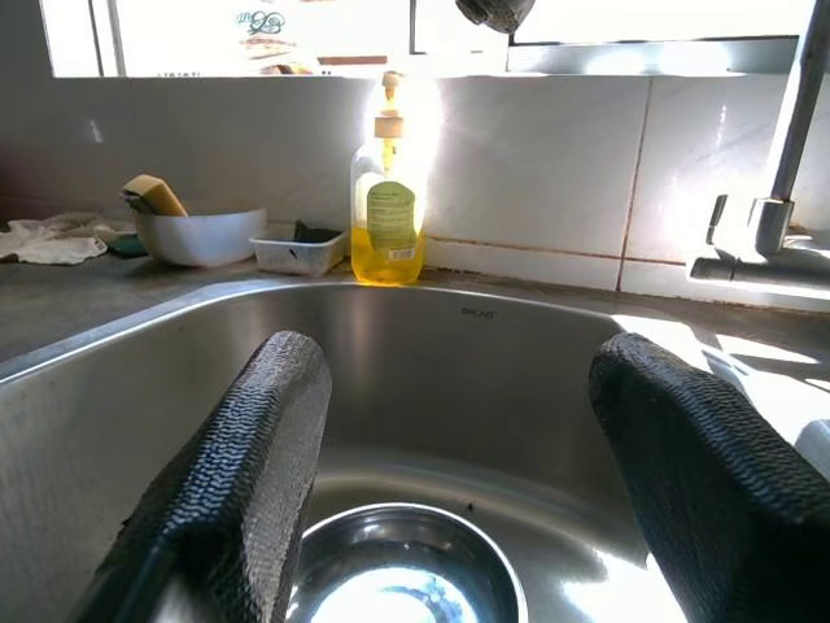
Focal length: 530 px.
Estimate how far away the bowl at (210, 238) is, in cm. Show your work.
Physical size ≈ 10.9 cm
Endpoints: (141, 240), (250, 237)
Apparent size = √((250 - 141)² + (240 - 237)²) = 109 px
Distance from the camera = focal length × physical size / apparent size = 530 × 10.9 / 109 = 53.0 cm
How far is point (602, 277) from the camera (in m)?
0.489
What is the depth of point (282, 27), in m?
0.828
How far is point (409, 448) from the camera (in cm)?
50.7
